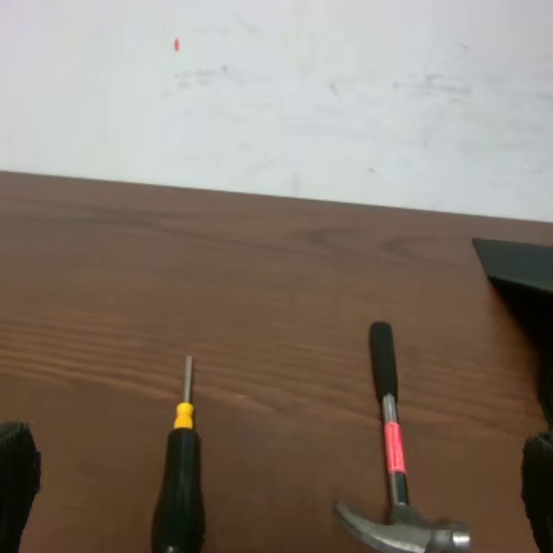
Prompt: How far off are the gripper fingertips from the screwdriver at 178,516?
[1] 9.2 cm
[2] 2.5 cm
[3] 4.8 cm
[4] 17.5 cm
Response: 4

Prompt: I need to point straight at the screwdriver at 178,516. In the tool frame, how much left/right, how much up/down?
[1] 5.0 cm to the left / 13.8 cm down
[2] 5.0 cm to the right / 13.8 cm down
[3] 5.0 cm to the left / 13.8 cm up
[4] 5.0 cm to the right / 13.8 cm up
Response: 1

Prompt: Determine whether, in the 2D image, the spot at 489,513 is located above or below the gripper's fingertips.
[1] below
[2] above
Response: 1

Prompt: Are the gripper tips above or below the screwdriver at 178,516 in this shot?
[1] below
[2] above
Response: 2

